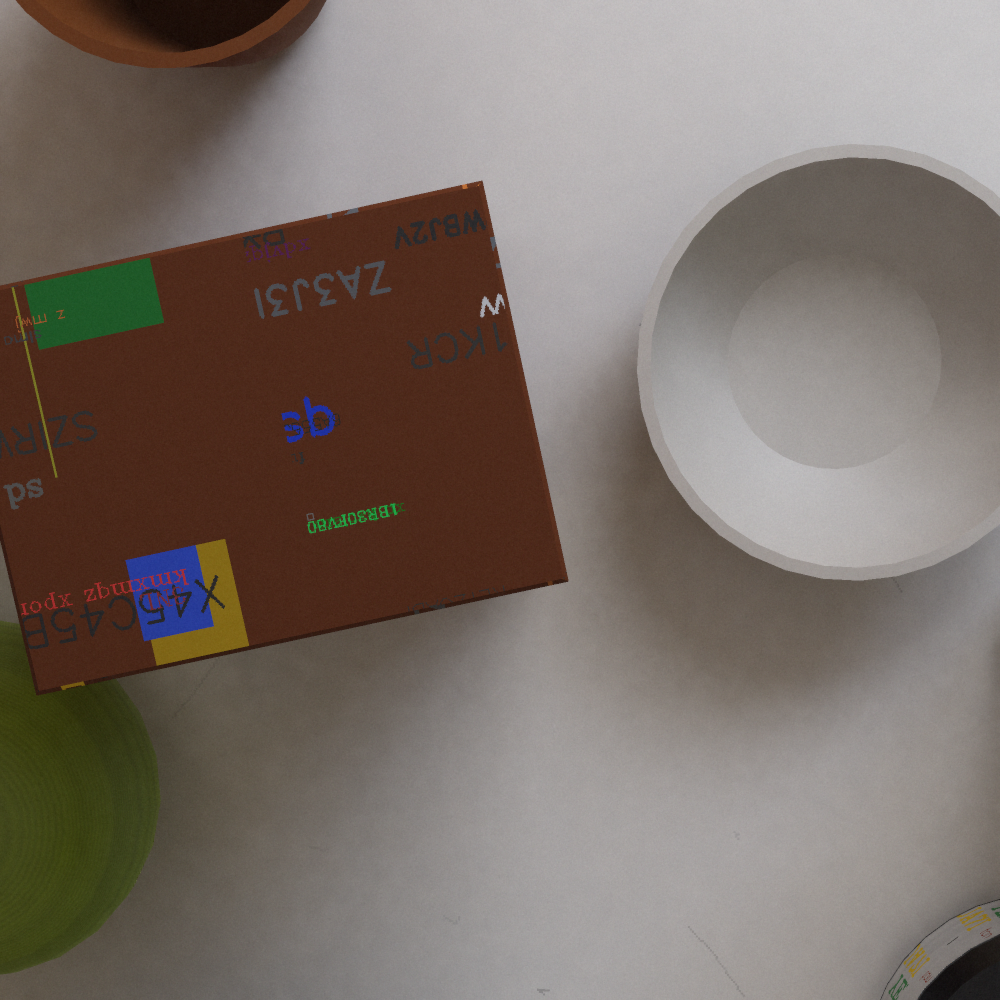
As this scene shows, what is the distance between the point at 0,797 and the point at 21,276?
135mm

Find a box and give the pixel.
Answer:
(267, 440)

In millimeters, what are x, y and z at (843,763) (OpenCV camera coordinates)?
(85, 65, 549)

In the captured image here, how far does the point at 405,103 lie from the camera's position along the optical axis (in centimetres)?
53.8

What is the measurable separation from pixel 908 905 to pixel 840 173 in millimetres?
181

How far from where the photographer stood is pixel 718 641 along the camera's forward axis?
547 mm

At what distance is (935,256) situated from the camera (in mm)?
529

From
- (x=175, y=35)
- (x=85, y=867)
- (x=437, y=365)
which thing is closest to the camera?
(x=437, y=365)

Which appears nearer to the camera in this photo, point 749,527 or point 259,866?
point 749,527

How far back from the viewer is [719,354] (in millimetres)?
536

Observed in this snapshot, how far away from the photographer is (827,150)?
503 millimetres

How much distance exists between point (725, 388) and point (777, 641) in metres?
0.064

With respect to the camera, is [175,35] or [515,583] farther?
[175,35]

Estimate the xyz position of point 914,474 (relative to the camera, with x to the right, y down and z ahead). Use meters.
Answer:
(0.099, -0.006, 0.534)

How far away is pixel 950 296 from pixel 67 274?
0.243m

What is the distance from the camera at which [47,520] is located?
37.2 centimetres

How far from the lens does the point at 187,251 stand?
369mm

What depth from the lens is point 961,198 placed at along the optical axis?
50.9 cm
